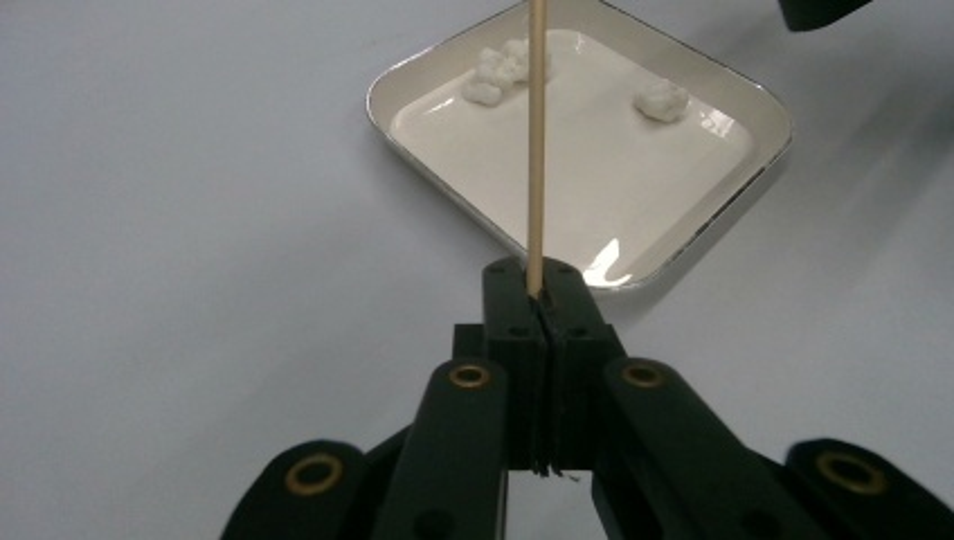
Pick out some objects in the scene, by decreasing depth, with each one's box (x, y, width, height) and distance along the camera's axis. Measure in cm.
1. white cotton ball: [502, 40, 27, 23], 23.9 cm
2. white cotton ball: [461, 79, 41, 27], 23.2 cm
3. white cotton ball: [495, 56, 34, 32], 23.1 cm
4. white cotton ball: [634, 79, 54, 45], 22.4 cm
5. white metal tray: [367, 0, 425, 290], 21.0 cm

